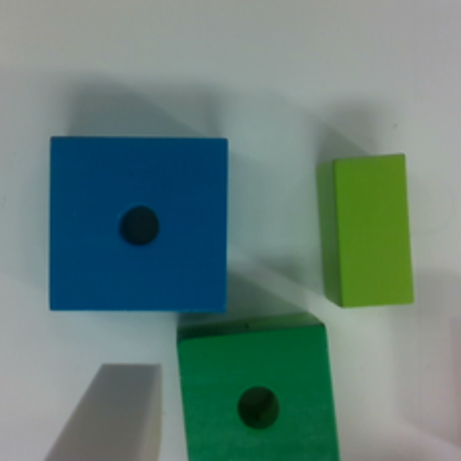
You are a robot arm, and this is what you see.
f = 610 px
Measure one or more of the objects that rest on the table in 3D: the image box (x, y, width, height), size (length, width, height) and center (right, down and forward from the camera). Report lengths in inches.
- lime green rectangular block: [317, 154, 98, 153], [2.3, 1.2, 1.1], [2.1, 0.0, 10.3] in
- blue block: [50, 138, 178, 175], [2.7, 2.7, 1.2], [-1.5, -0.1, 10.0] in

